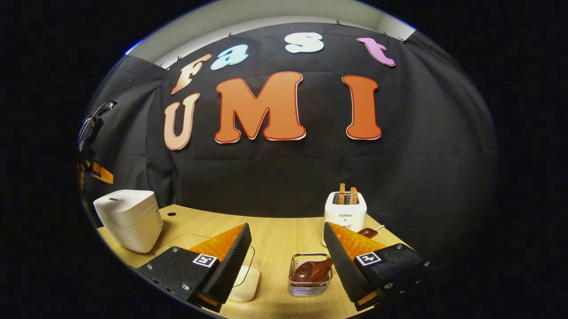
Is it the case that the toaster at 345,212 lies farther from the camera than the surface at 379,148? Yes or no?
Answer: No
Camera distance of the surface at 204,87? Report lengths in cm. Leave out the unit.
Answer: 49.0
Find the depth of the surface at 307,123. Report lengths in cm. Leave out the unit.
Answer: 45.8
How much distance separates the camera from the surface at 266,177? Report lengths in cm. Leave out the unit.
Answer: 51.5
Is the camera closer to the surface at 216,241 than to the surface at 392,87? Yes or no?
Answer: Yes
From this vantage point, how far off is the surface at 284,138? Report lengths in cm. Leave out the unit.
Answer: 47.0
